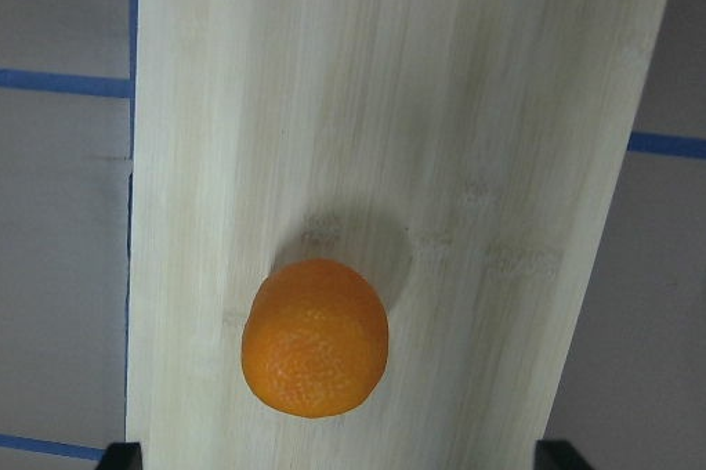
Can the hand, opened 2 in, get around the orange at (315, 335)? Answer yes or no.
No
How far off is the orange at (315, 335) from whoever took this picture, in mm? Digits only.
261
